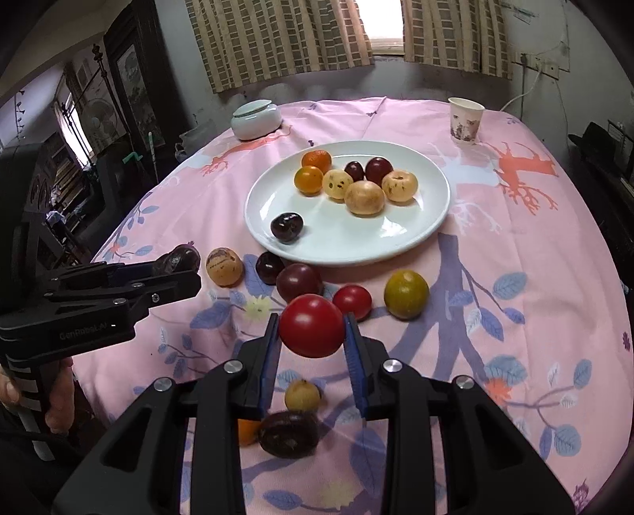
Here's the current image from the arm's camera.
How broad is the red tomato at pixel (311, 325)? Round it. 3cm
